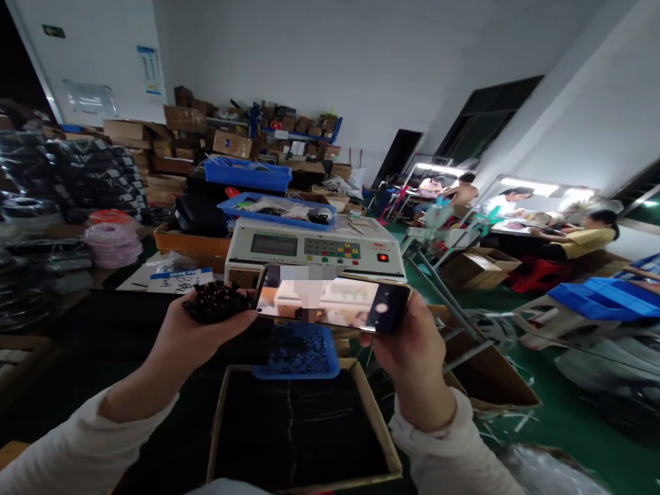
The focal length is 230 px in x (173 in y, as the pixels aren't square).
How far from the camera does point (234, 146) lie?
2.494m

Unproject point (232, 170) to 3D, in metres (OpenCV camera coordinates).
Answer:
(-0.403, -0.421, 0.902)

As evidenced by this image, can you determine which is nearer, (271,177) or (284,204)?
(284,204)

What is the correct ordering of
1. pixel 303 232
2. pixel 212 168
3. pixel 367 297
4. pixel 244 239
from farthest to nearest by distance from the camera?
pixel 212 168, pixel 303 232, pixel 244 239, pixel 367 297

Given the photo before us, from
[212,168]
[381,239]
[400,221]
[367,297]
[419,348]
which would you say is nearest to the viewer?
[419,348]

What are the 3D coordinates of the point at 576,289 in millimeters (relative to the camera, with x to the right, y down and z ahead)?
(1996, 465, 2230)

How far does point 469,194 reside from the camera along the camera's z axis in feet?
12.021

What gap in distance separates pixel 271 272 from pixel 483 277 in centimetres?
309.1

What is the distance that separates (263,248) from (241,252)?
0.054 meters

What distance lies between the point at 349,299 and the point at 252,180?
88.0 cm

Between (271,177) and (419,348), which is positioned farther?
(271,177)

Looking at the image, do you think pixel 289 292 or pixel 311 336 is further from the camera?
pixel 311 336

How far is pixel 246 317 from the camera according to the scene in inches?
8.21

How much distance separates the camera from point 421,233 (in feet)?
5.063

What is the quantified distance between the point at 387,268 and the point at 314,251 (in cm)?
20.0

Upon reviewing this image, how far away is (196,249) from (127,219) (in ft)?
5.278

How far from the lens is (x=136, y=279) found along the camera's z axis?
70.5 cm

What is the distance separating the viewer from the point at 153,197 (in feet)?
8.639

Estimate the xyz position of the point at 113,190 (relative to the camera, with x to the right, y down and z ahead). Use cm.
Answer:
(-190.7, -67.6, 174.8)

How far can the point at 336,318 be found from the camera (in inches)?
9.80

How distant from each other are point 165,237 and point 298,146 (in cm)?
308.8

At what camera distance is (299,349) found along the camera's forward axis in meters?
0.624

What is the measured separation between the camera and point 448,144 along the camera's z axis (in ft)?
14.944
